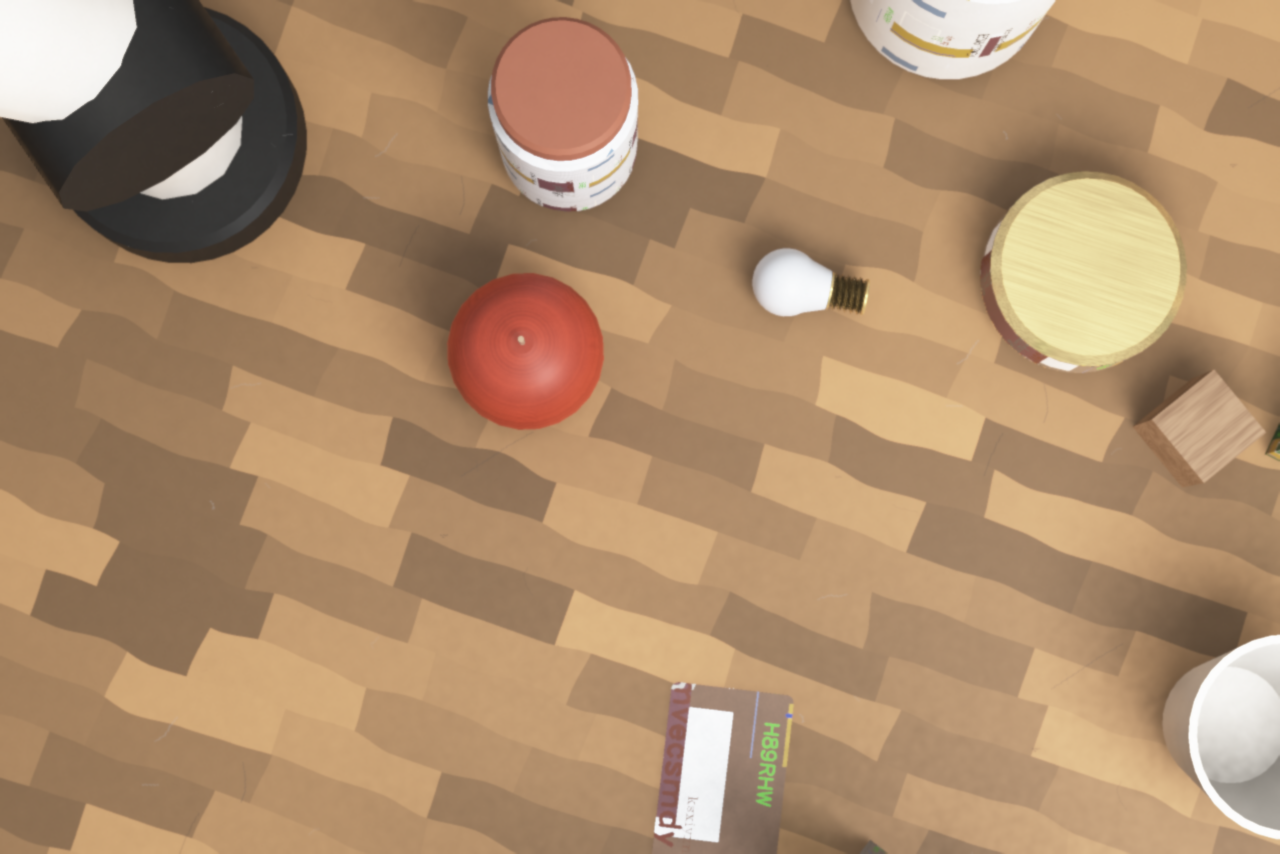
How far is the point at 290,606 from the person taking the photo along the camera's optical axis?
35.50 inches

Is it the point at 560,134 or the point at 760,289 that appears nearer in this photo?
the point at 560,134

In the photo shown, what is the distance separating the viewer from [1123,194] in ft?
2.900

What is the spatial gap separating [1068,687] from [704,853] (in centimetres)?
17.6

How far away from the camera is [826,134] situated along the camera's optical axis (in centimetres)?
92.1

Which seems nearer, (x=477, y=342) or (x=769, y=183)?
(x=477, y=342)

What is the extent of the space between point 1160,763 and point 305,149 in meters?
0.465

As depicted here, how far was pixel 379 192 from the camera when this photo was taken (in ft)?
3.012

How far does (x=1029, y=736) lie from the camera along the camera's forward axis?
898 millimetres

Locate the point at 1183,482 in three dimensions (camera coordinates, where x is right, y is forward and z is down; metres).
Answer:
(0.239, 0.901, 0.024)

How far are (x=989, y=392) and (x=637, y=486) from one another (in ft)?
0.532

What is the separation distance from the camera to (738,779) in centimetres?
89.5

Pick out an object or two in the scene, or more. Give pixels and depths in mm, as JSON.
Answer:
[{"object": "can", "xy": [1083, 272], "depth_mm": 881}, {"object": "jar", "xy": [564, 113], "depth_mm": 809}]

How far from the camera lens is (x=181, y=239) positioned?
2.889 ft

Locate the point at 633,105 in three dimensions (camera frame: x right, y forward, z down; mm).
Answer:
(-3, 828, -130)

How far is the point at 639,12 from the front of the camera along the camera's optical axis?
92.6 centimetres

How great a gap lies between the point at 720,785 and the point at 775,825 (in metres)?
0.030
